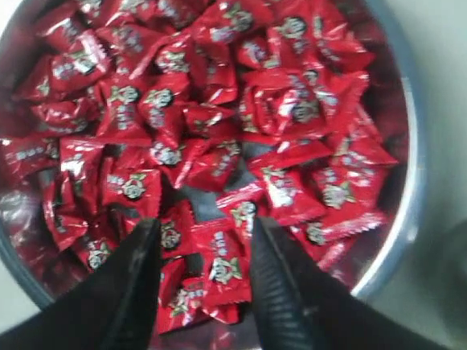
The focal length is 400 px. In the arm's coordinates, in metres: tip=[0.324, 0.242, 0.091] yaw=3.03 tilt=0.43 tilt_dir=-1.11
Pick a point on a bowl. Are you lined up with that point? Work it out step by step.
Bowl: at (10, 208)
Spot straight below the gripper: (246, 201)
Gap right in the picture ≈ -0.129 m
Gap up in the picture ≈ -0.007 m
Picture right, in the arm's axes = (cos(yaw), sin(yaw)) = (cos(3.03), sin(3.03)) = (-0.994, 0.111)
Picture up, in the arm's axes = (-sin(yaw), cos(yaw)) = (-0.111, -0.994)
Move = gap right × picture right + gap up × picture up = -0.129 × (-0.994, 0.111) + (-0.007) × (-0.111, -0.994) = (0.129, -0.007) m
Target = tip + move = (0.324, 0.242) + (0.129, -0.007) = (0.453, 0.235) m
Distance to move = √(0.129² + (-0.007)²) = 0.129 m
Lined up (within 0.02 m)? 0.129 ≥ 0.02, so no
